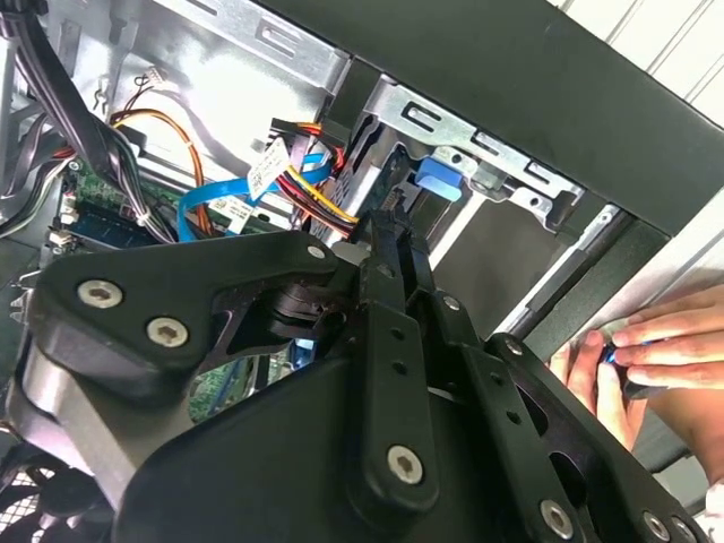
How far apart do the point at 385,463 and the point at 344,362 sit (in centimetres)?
2.7

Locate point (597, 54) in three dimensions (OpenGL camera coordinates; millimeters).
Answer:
(67, 61, -125)

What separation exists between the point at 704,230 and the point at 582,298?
0.286 meters

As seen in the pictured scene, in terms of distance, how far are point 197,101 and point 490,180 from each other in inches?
8.25

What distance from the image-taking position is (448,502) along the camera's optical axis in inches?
2.71

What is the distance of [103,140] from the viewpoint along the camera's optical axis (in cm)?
18.6

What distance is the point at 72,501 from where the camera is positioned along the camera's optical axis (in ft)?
1.075

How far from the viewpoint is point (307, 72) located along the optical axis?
0.127 m

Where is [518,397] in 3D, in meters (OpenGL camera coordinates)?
(0.032, -0.026, -0.091)

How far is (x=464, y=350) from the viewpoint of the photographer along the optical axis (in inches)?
3.98

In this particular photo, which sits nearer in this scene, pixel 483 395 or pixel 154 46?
pixel 483 395

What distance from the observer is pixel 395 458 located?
6.3 cm

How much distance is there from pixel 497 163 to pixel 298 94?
0.183 meters

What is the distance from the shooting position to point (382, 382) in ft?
0.249

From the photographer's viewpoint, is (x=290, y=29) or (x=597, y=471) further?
(x=290, y=29)

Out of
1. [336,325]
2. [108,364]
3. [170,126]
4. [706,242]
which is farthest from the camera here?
[706,242]

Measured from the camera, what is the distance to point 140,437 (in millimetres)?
64

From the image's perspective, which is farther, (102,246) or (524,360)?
(102,246)

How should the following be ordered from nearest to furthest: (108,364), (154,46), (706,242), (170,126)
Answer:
1. (108,364)
2. (154,46)
3. (170,126)
4. (706,242)

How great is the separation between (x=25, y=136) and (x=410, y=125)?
190 millimetres

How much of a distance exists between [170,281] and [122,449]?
29 mm

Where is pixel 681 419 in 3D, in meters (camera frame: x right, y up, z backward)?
(0.460, -0.214, -0.634)

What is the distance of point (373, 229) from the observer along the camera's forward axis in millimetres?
146
